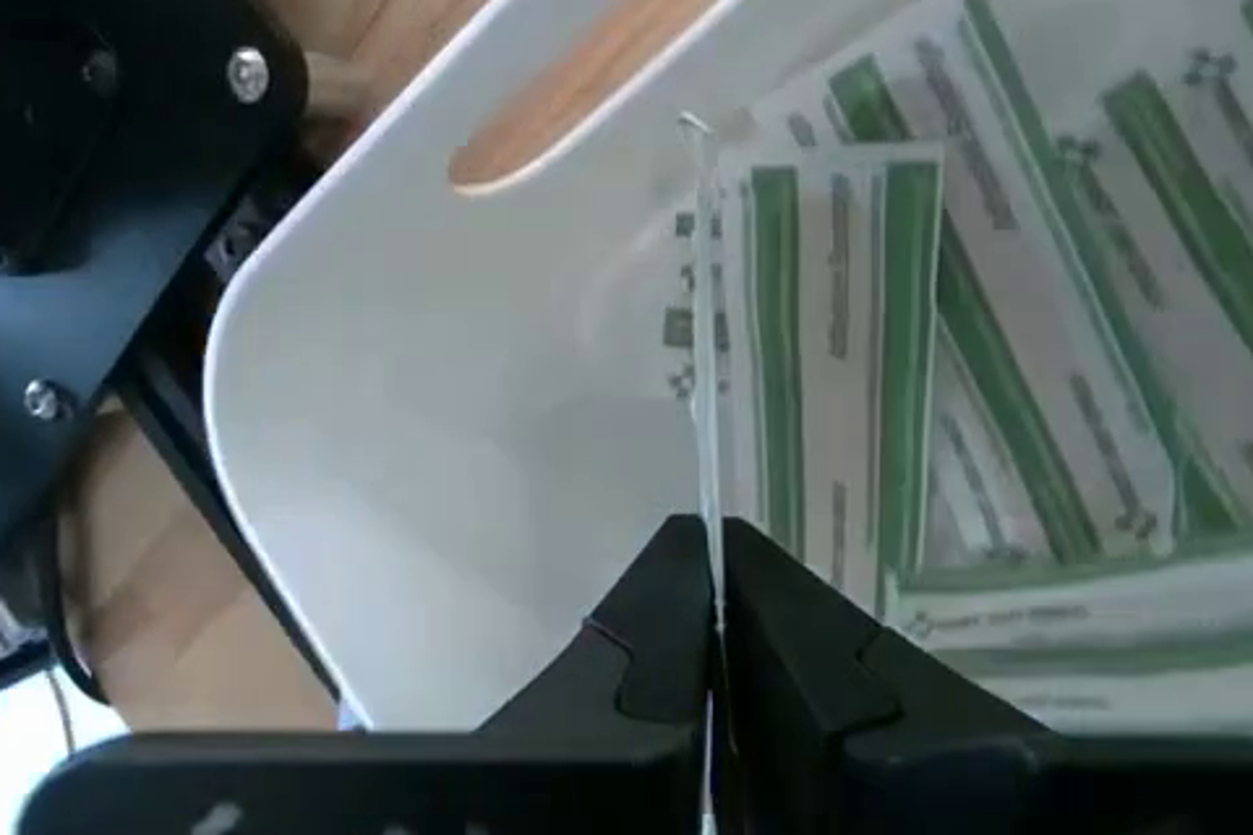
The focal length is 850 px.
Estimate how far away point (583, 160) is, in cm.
15.6
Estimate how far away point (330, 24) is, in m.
0.181
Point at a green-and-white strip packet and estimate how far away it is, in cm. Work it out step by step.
Location: (828, 210)
Edges: (732, 379), (930, 379)
Size in pixels = 930 − 732 = 198 px
Actual size ≈ 3.6 cm
Depth = focal length × actual size / size in pixels = 850 × 3.6 / 198 = 15.5 cm
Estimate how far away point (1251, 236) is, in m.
0.126
